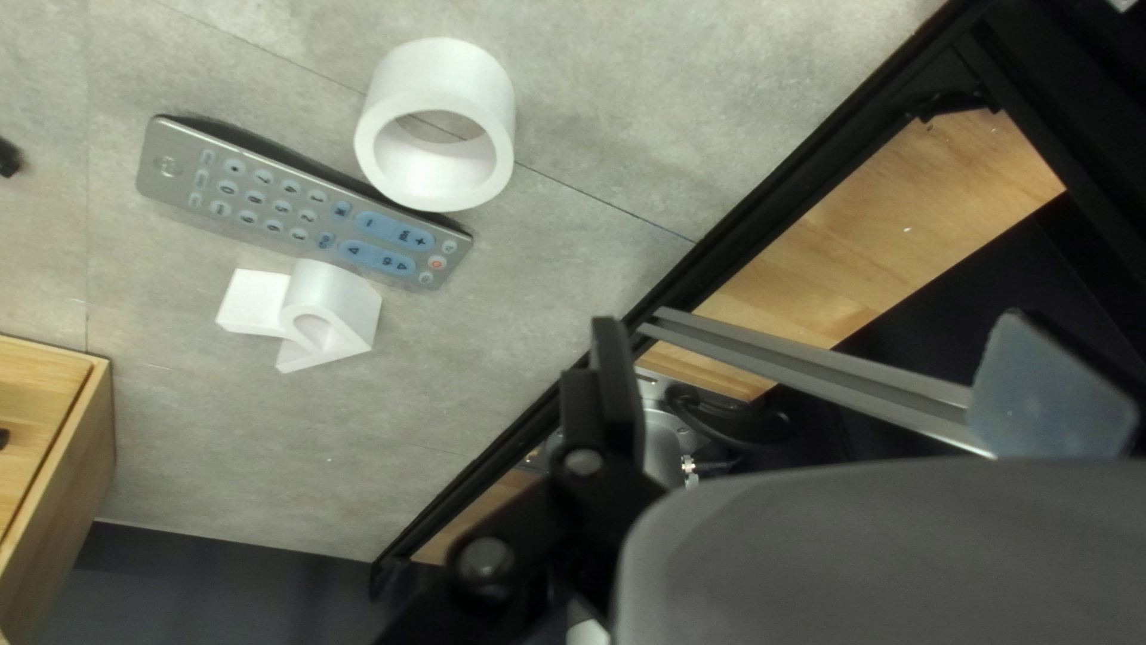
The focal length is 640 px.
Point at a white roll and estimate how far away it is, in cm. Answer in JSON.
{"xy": [412, 186], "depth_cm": 28.8}
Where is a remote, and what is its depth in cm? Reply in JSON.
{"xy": [286, 206], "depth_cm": 30.8}
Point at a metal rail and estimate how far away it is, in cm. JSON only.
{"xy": [824, 371], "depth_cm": 28.0}
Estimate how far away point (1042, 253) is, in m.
0.348
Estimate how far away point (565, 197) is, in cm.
34.0
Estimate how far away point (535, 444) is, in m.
0.532
